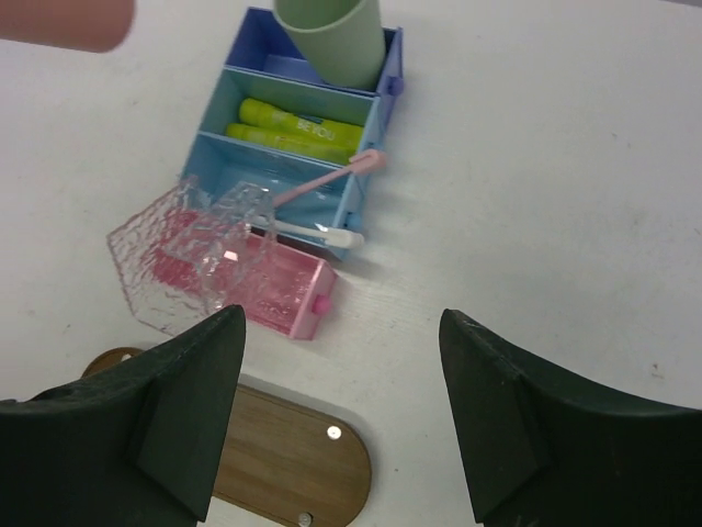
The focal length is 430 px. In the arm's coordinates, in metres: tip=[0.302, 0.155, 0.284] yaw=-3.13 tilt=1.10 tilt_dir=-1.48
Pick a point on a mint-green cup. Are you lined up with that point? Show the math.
Mint-green cup: at (337, 33)
Spot straight below the gripper: (388, 345)
Error right in the image ≈ -0.027 m
Error up in the image ≈ 0.237 m
Image right, in the arm's axes = (cos(yaw), sin(yaw)) = (cos(-3.13), sin(-3.13)) = (-1.000, -0.012)
Image up, in the arm's axes = (-sin(yaw), cos(yaw)) = (0.012, -1.000)
Move = error right · image right + error up · image up = -0.027 · (-1.000, -0.012) + 0.237 · (0.012, -1.000) = (0.030, -0.237) m
Target = tip + move = (0.302, 0.155) + (0.030, -0.237) = (0.332, -0.082) m
Length of the move = √(0.030² + (-0.237)²) = 0.239 m
Lined up (within 0.02 m)? 0.239 ≥ 0.02, so no
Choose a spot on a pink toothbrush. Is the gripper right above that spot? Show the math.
Pink toothbrush: at (371, 159)
Spot straight below the gripper: (388, 345)
Error right in the image ≈ -0.006 m
Error up in the image ≈ 0.151 m
Image right, in the arm's axes = (cos(yaw), sin(yaw)) = (cos(-3.13), sin(-3.13)) = (-1.000, -0.012)
Image up, in the arm's axes = (-sin(yaw), cos(yaw)) = (0.012, -1.000)
Move = error right · image right + error up · image up = -0.006 · (-1.000, -0.012) + 0.151 · (0.012, -1.000) = (0.008, -0.151) m
Target = tip + move = (0.302, 0.155) + (0.008, -0.151) = (0.310, 0.004) m
Length of the move = √(0.008² + (-0.151)²) = 0.151 m
Lined up (within 0.02 m)? 0.151 ≥ 0.02, so no
